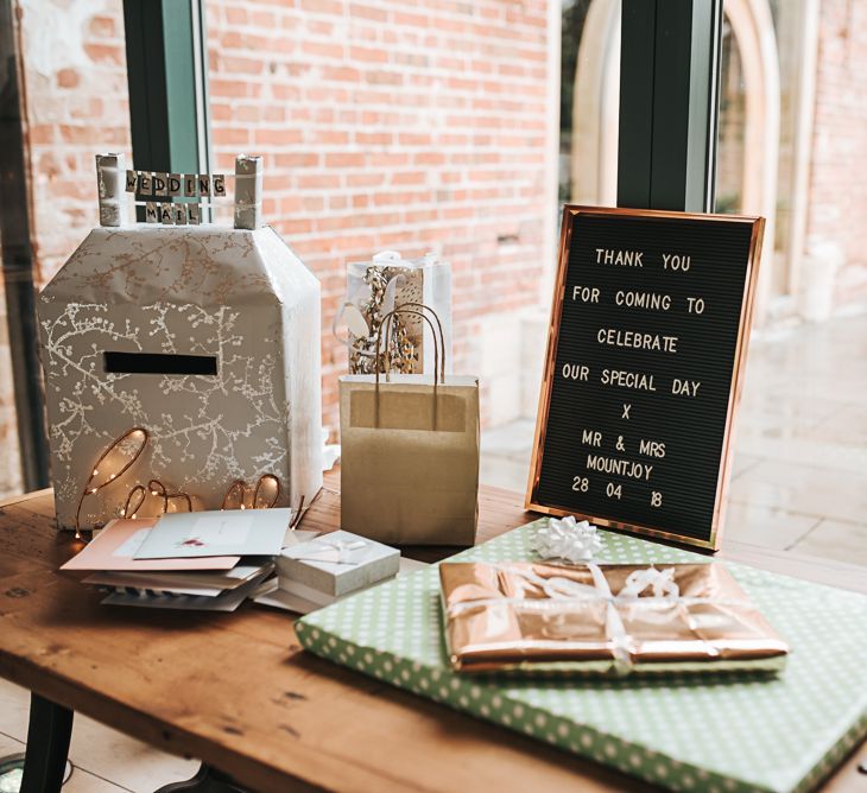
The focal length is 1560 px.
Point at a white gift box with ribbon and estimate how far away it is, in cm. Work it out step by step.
Pixel: (337, 563)
Edge pixels: (277, 565), (399, 560)
Size in pixels = √((399 - 277)² + (565 - 560)²) = 122 px
Actual size ≈ 12.5 cm
Distance = focal length · actual size / size in pixels = 1560 · 12.5 / 122 = 159.8 cm
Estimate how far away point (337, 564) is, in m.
1.58
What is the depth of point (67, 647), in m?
1.51
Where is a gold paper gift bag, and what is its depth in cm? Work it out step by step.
Pixel: (411, 454)
Edge pixels: (406, 304), (413, 544)
Size in pixels = √((413 - 406)² + (544 - 304)²) = 240 px
Actual size ≈ 26.6 cm
Distance = focal length · actual size / size in pixels = 1560 · 26.6 / 240 = 172.9 cm
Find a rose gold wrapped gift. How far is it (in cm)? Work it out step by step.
Pixel: (603, 619)
Edge pixels: (444, 611), (772, 628)
Size in pixels = √((772 - 444)² + (628 - 611)²) = 328 px
Actual size ≈ 30.0 cm
Distance = focal length · actual size / size in pixels = 1560 · 30.0 / 328 = 142.7 cm
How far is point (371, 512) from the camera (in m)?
1.74
